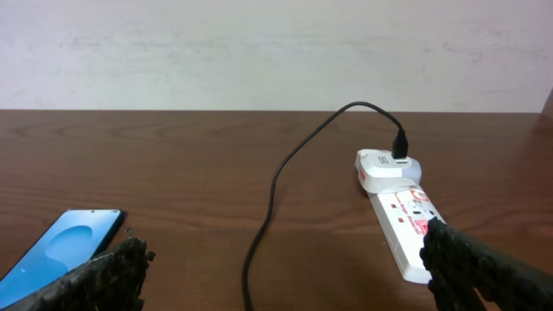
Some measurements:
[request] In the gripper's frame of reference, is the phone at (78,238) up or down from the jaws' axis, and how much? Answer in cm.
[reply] 13.7 cm down.
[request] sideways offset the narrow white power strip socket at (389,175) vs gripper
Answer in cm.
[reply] 13.3 cm right.
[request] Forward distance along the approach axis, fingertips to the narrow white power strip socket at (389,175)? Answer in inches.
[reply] Roughly 8.5 in.
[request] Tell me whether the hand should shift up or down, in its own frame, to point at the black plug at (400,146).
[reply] Down.
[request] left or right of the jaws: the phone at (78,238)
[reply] Left.
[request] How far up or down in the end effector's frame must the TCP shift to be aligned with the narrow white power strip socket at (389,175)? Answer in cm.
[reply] 8.7 cm down.
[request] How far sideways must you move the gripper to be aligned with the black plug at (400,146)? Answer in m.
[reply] 0.149 m right.
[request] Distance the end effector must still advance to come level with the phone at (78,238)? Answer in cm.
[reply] Roughly 16.4 cm.
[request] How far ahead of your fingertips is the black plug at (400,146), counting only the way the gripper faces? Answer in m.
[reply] Roughly 0.236 m.
